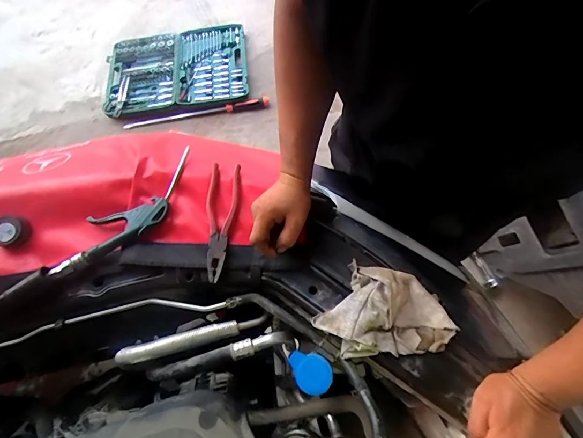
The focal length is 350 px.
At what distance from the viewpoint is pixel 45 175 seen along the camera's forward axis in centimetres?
64.2

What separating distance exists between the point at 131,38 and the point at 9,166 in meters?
1.479

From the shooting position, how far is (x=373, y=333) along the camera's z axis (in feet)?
1.519

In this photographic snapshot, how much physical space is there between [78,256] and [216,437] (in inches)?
13.41

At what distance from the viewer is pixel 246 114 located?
1.546 meters

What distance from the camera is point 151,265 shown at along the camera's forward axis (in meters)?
0.546

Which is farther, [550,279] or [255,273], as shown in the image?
[550,279]

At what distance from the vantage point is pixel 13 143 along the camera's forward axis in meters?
1.607

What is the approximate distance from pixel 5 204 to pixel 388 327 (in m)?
0.625

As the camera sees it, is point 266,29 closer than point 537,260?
No

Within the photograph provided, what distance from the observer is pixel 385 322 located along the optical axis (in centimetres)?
45.9

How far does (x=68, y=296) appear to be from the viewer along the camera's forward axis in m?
0.559

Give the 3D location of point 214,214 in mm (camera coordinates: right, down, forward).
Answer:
(-126, -7, 573)

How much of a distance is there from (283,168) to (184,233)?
0.649 feet

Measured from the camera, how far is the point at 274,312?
20.54 inches

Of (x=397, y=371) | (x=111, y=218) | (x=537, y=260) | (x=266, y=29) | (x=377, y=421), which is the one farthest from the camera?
(x=266, y=29)

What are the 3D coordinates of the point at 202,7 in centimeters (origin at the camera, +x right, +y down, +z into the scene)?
(-48.3, -114.1, 188.8)

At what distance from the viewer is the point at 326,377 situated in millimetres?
472

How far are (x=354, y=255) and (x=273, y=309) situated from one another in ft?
0.487

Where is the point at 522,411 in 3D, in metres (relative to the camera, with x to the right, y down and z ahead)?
(0.251, 0.209, 0.380)

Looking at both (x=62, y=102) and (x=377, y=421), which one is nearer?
(x=377, y=421)

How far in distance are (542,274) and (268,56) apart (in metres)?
1.428

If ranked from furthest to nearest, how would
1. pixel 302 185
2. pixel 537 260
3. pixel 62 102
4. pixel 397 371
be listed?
pixel 62 102 → pixel 537 260 → pixel 302 185 → pixel 397 371
